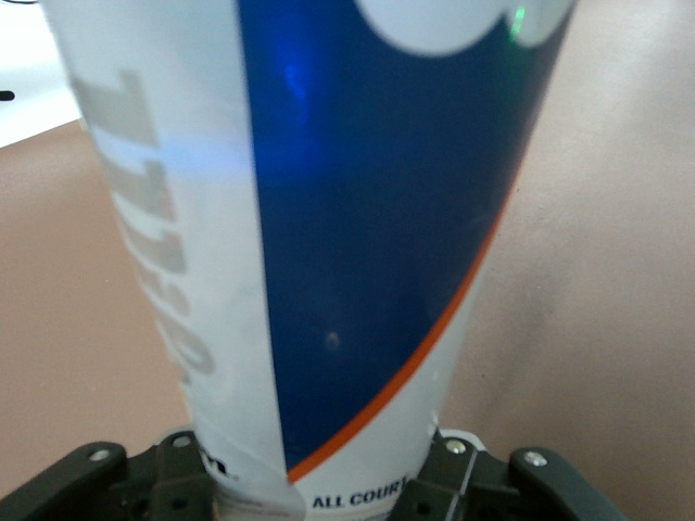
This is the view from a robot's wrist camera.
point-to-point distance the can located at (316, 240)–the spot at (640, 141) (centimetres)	42.5
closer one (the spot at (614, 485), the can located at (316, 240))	can located at (316, 240)
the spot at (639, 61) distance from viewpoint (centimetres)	52.4
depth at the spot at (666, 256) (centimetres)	26.4
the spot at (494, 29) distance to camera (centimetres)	4.8
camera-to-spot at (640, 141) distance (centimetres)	37.3
